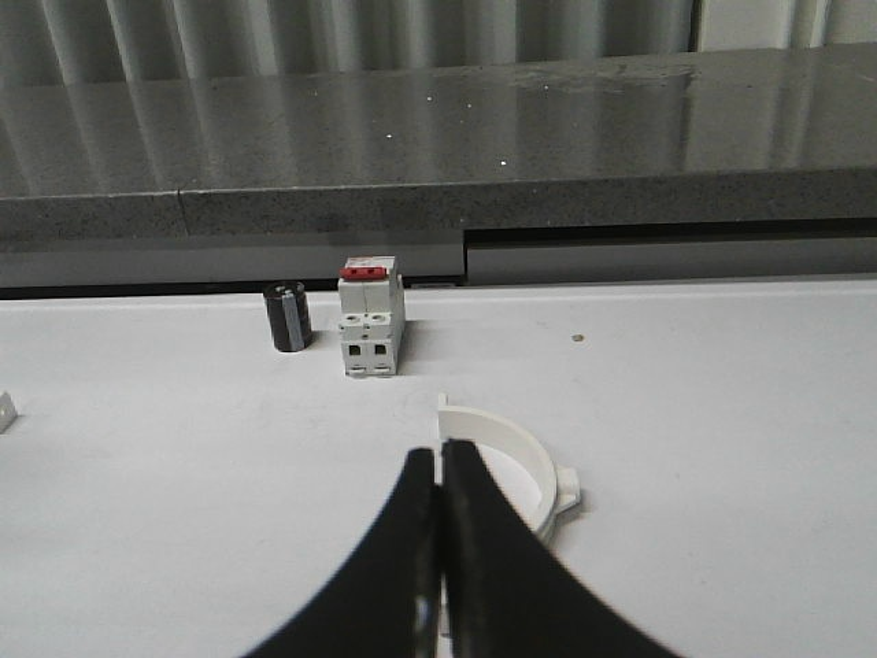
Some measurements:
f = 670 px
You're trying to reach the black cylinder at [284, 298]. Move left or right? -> My answer: left.
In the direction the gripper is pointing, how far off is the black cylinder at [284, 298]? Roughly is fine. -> About 14 in.
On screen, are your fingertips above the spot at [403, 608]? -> Yes.
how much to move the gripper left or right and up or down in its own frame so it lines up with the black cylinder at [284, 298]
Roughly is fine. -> It's 4 in left and 4 in down in the gripper's frame.
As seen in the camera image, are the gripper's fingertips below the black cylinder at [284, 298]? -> Yes.
